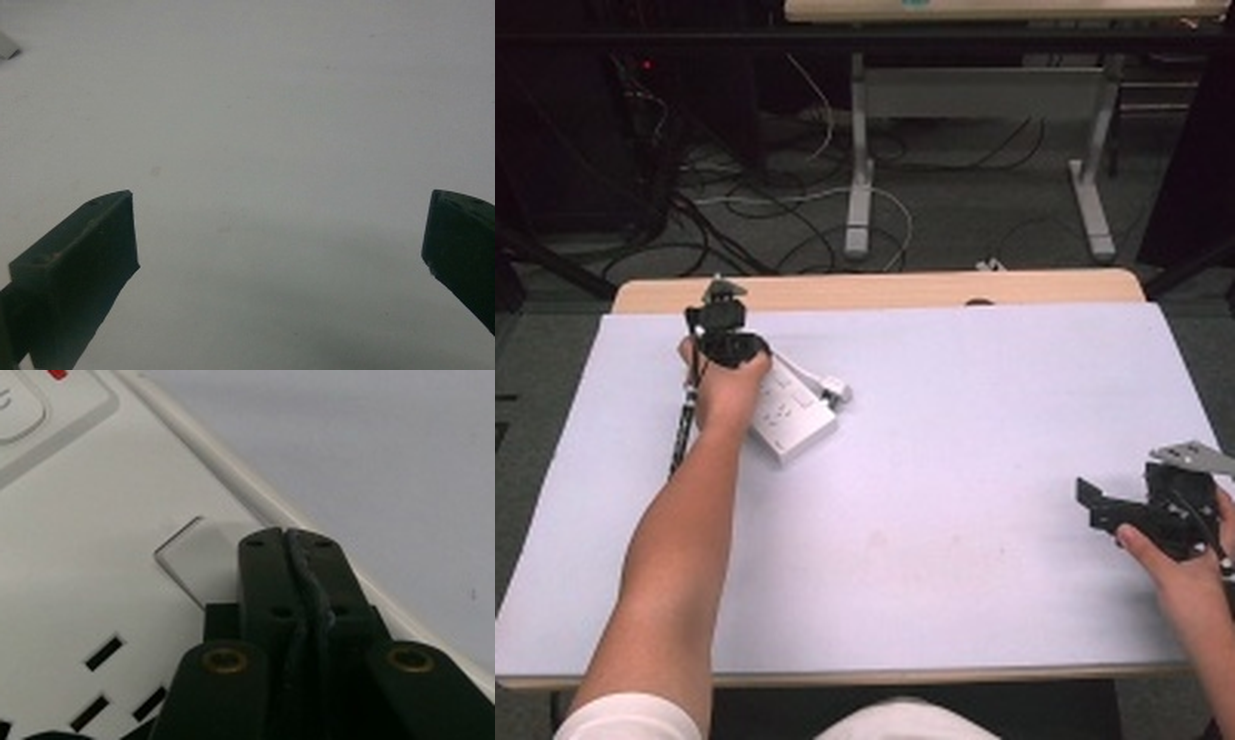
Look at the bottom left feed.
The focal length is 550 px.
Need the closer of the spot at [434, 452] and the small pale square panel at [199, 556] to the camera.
small pale square panel at [199, 556]
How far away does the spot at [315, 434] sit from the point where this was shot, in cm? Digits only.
15.9
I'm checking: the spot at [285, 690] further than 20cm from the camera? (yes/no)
no
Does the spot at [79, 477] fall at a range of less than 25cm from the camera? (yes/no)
yes
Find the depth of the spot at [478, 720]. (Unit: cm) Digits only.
6.2
